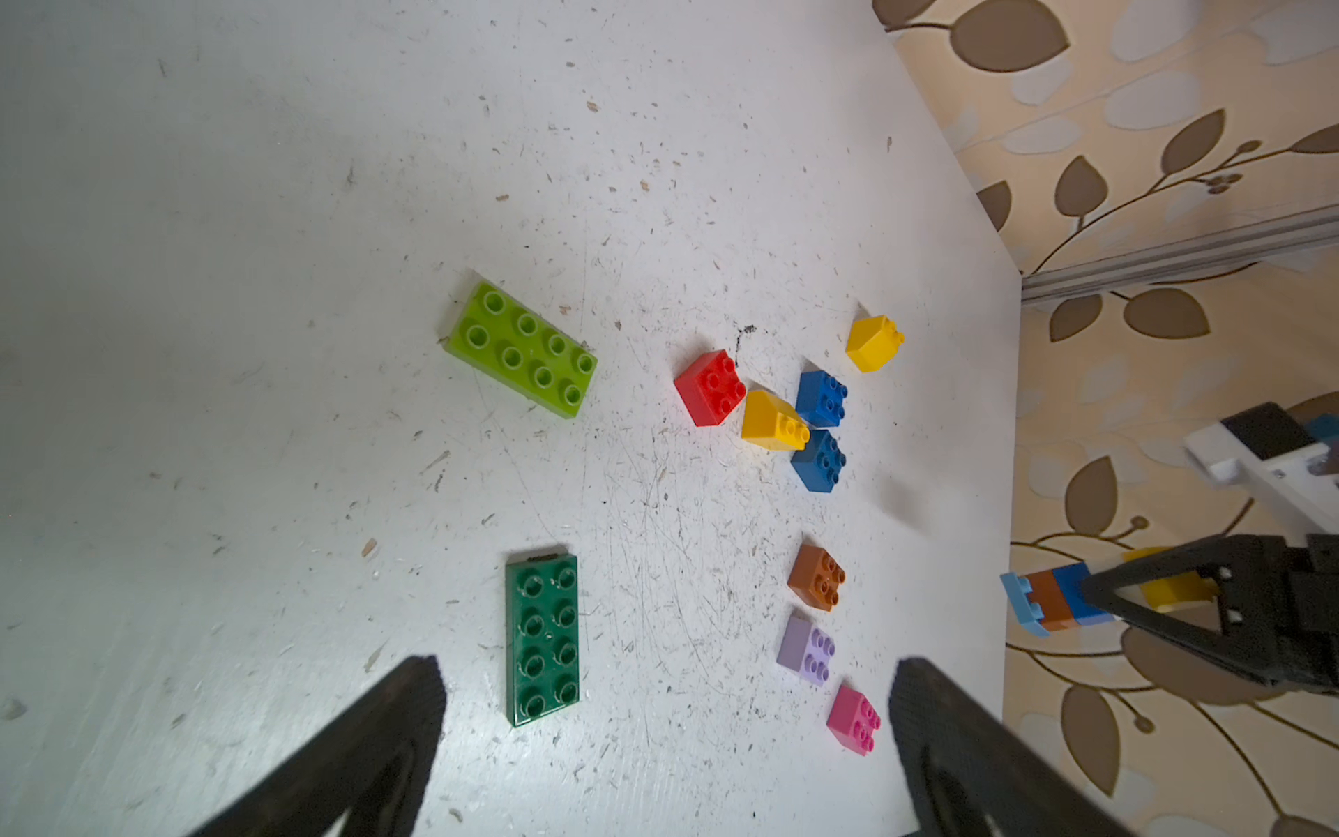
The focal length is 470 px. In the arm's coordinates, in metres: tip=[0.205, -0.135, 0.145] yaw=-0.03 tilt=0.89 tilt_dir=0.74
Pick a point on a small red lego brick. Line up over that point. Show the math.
Small red lego brick: pixel (708, 385)
Where the gripper would land: (455, 575)
Error right in the image ≈ 0.124 m
Error up in the image ≈ 0.086 m
Image right, in the arm's axes = (cos(yaw), sin(yaw)) = (cos(-0.03), sin(-0.03)) = (1.000, -0.030)
Image up, in the arm's axes = (-sin(yaw), cos(yaw)) = (0.030, 1.000)
Move = error right · image right + error up · image up = 0.124 · (1.000, -0.030) + 0.086 · (0.030, 1.000) = (0.127, 0.082) m
Goal = tip + move = (0.205, -0.135) + (0.127, 0.082) = (0.332, -0.053) m
Distance to move = √(0.127² + 0.082²) = 0.151 m
Lined up to begin with (within 0.02 m)? 0.151 ≥ 0.02, so no
